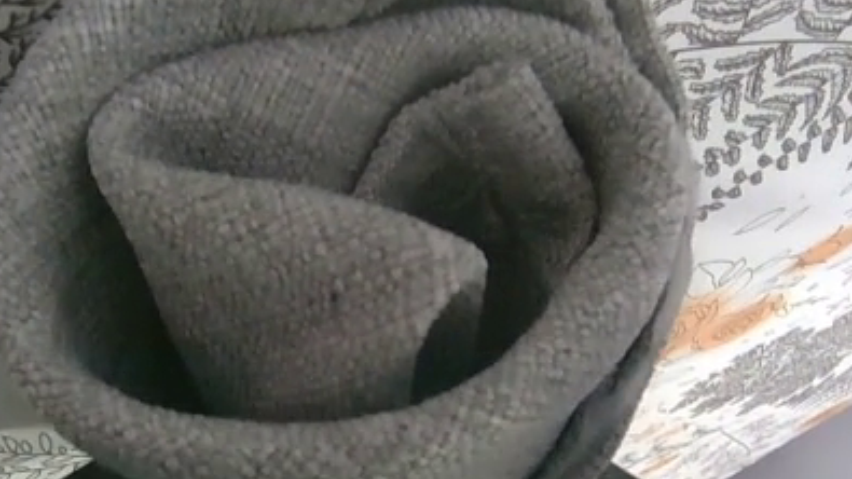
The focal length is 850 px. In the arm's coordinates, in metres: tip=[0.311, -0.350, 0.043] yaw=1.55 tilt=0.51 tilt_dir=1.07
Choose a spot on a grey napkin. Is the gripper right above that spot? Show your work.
Grey napkin: at (335, 173)
Going straight down, the gripper lands at: (305, 354)
Offset right in the picture: about -0.002 m
Offset up in the picture: about 0.077 m
Picture right, in the arm's axes = (cos(yaw), sin(yaw)) = (cos(1.55), sin(1.55)) = (0.021, 1.000)
Picture up, in the arm's axes = (-sin(yaw), cos(yaw)) = (-1.000, 0.021)
Move = offset right * picture right + offset up * picture up = -0.002 * (0.021, 1.000) + 0.077 * (-1.000, 0.021) = (-0.077, 0.000) m
Goal = tip + move = (0.311, -0.350) + (-0.077, 0.000) = (0.234, -0.350) m
Distance to move = sqrt((-0.077)^2 + 0.000^2) = 0.077 m
Lined up (within 0.02 m)? 0.077 >= 0.02, so no
